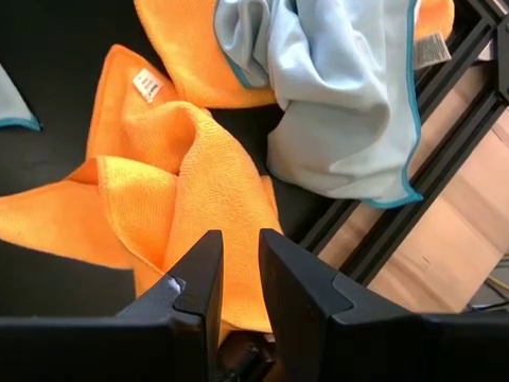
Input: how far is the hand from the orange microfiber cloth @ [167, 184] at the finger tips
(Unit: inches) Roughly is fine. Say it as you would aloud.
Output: five inches
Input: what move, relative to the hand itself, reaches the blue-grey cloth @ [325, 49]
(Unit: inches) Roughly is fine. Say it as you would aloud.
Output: right: two inches, up: two inches, forward: five inches
